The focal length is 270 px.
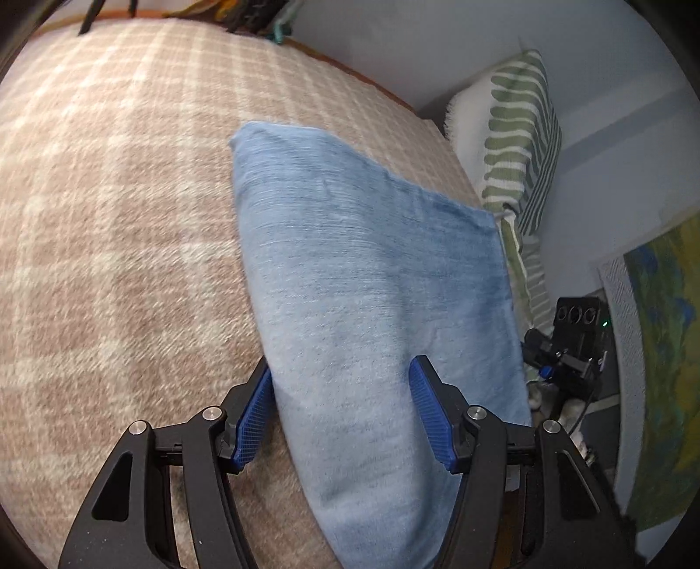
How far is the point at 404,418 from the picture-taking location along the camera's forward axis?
0.356 feet

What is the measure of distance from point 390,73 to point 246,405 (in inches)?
24.61

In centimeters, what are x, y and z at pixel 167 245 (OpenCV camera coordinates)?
(-8.1, -2.1, 10.4)

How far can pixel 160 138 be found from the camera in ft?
0.377

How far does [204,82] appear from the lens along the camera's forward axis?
0.483ft

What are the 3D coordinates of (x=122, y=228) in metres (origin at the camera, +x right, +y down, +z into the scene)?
(-0.101, -0.028, 0.090)

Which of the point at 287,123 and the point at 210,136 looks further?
the point at 287,123

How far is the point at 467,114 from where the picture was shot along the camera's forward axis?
485 millimetres

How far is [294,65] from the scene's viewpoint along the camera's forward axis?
0.241m

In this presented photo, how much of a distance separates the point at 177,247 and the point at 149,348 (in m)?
0.048

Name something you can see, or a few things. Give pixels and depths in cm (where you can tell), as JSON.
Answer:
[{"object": "blue denim pants", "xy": [376, 280], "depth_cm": 12.7}, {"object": "green-and-white striped pillow", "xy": [521, 145], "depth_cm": 45.0}, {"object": "checked beige blanket", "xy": [110, 219]}, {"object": "colourful painting", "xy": [665, 350]}]

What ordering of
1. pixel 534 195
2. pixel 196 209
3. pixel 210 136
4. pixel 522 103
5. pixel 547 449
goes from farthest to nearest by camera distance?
pixel 534 195, pixel 522 103, pixel 210 136, pixel 196 209, pixel 547 449

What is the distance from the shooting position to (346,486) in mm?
93

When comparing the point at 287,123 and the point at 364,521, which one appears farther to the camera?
the point at 287,123

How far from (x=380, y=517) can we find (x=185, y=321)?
0.121 metres

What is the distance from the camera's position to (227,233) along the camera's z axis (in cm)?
12.7

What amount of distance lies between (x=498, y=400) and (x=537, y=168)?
2.491 feet

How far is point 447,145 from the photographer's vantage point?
0.514 metres
